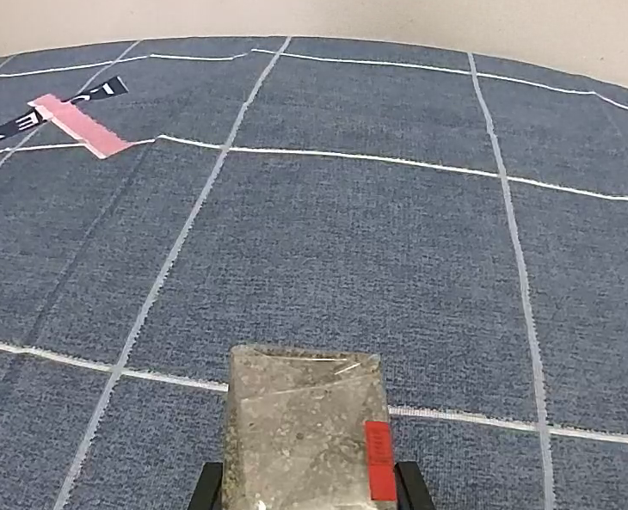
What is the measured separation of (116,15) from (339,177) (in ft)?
0.906

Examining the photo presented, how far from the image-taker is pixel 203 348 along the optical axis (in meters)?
0.154

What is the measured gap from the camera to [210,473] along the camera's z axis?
102 mm

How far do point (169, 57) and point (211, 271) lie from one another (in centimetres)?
22.6

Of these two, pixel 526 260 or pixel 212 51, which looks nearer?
pixel 526 260

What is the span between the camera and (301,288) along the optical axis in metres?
0.172

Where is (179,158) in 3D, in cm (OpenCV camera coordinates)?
(-6.1, -4.5, 23.5)

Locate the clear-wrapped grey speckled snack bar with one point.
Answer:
(309, 493)

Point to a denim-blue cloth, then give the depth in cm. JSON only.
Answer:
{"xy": [614, 295], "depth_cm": 17.1}

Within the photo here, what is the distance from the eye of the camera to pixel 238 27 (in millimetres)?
366

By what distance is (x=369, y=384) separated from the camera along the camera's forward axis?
0.114 metres

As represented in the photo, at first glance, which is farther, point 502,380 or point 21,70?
point 21,70

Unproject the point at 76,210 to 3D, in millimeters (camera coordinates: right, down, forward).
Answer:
(-99, -22, 208)

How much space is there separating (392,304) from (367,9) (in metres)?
0.258

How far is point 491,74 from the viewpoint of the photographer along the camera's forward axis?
12.41 inches

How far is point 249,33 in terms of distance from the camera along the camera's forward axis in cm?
36.7

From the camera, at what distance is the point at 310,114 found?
0.867 ft

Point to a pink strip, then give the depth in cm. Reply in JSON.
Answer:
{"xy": [81, 125], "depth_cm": 26.9}

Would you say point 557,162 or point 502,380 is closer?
point 502,380

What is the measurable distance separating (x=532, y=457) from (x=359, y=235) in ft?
0.325
